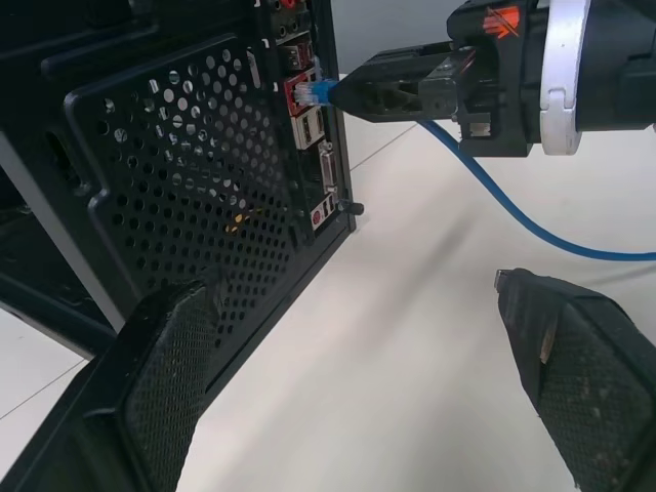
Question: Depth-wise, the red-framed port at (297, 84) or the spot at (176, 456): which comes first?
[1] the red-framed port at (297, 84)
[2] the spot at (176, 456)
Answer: 2

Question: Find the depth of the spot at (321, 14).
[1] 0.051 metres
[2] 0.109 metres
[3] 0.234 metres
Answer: 3

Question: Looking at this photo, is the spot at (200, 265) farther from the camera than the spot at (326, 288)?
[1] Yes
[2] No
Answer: 2

